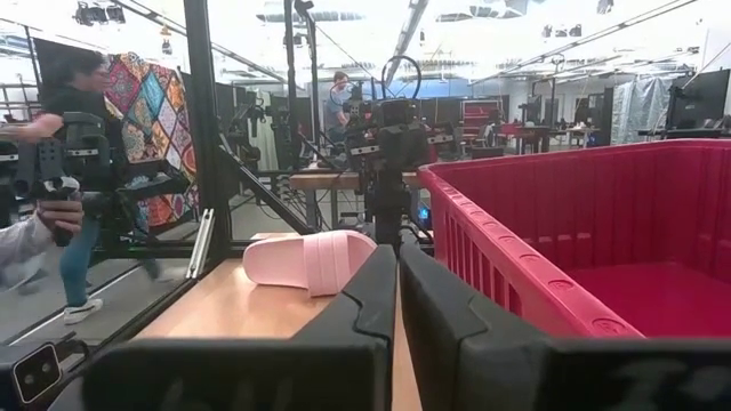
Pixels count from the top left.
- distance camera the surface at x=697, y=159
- about 0.58m
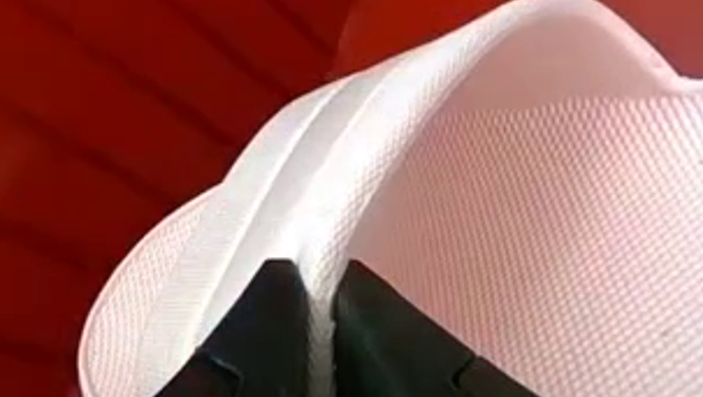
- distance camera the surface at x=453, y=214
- about 0.16m
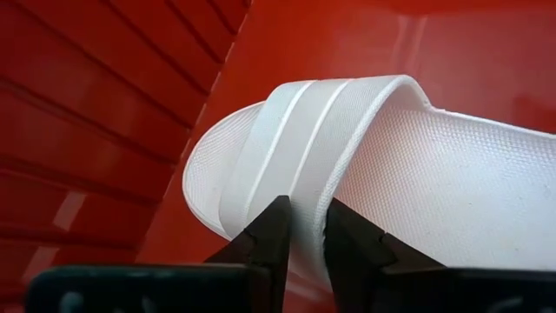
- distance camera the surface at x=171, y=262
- about 0.20m
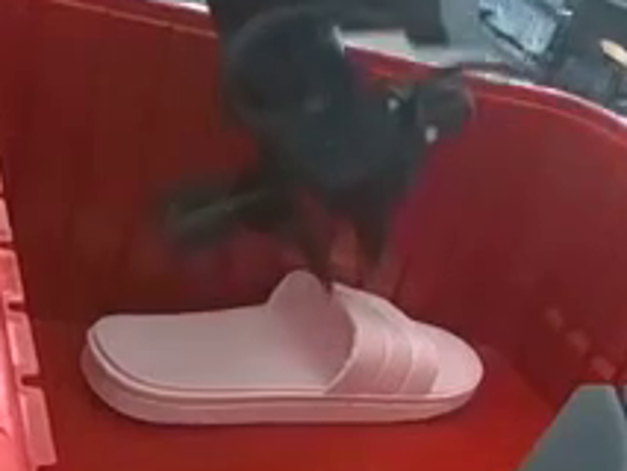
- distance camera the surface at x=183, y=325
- about 0.62m
